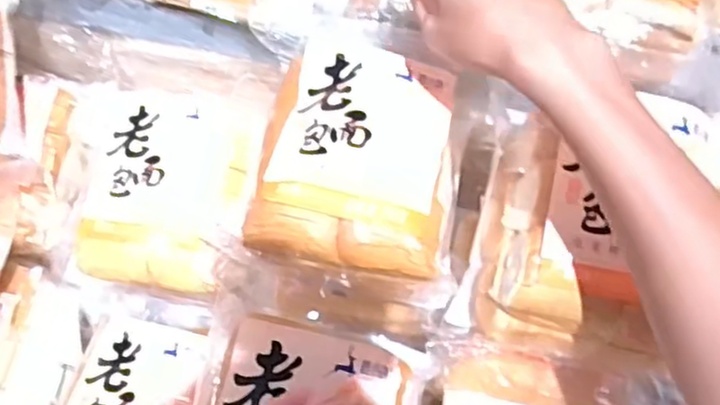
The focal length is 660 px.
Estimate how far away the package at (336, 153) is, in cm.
47.1
